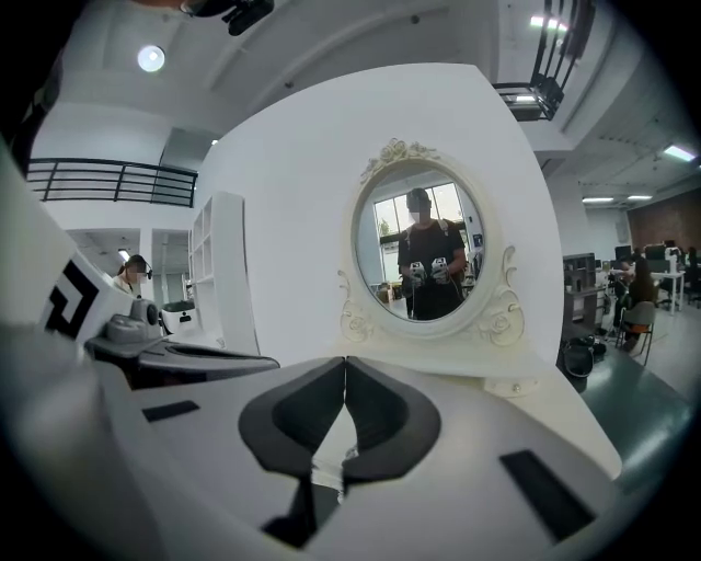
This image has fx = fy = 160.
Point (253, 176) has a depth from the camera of 41 inches.
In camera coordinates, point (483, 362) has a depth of 15 inches.
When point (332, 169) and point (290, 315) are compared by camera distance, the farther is point (290, 315).
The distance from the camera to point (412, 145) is 19 inches.
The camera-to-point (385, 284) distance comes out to 24 inches.
